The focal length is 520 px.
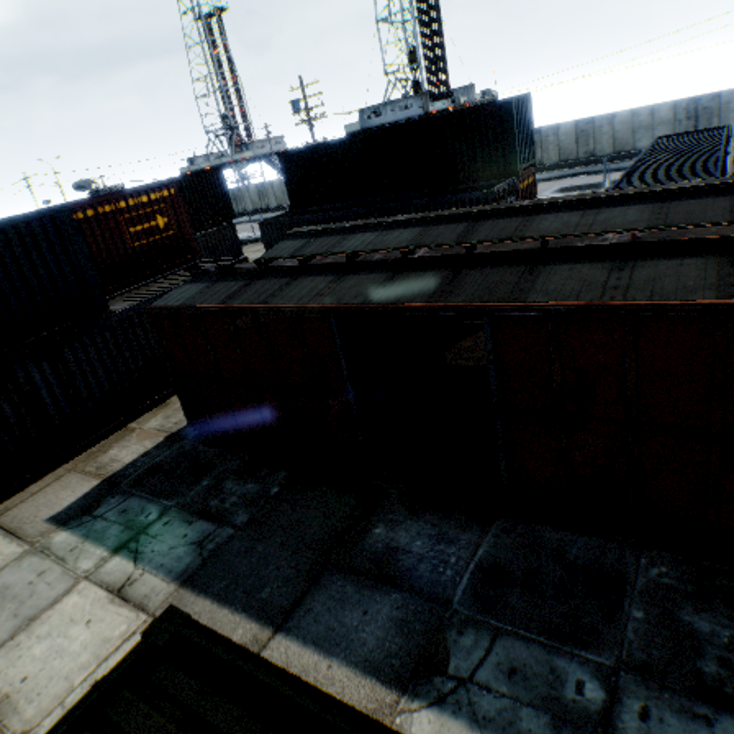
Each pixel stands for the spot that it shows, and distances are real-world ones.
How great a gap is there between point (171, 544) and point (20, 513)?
177 inches

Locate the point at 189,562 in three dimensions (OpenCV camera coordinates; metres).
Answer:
(-3.07, 3.31, 8.85)

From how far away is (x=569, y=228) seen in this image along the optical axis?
9.88 meters

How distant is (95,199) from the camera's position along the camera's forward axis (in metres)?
15.5

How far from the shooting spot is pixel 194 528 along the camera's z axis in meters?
9.66

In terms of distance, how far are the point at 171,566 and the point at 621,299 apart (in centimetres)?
800

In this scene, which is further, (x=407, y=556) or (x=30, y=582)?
(x=30, y=582)

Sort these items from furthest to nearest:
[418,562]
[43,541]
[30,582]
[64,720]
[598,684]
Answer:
[43,541]
[30,582]
[418,562]
[598,684]
[64,720]

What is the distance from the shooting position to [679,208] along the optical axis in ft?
30.5

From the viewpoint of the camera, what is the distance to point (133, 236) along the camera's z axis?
657 inches

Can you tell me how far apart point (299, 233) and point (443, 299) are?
327 inches

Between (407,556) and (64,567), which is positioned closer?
(407,556)

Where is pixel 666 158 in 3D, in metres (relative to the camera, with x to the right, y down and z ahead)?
(10.24, -7.29, 18.71)

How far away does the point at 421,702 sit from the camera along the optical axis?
6168 millimetres

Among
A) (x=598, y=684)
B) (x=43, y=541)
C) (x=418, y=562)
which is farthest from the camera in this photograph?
(x=43, y=541)

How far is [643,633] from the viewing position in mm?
6502

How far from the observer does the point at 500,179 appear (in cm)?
2170

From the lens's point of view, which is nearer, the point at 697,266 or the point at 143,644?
the point at 143,644

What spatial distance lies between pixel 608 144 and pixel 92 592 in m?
42.5

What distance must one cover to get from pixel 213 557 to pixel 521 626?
16.3 ft

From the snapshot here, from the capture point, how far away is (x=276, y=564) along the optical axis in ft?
27.8

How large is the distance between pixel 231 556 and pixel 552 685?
16.8ft

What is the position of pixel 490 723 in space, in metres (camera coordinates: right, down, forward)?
(1.28, 3.77, 5.86)
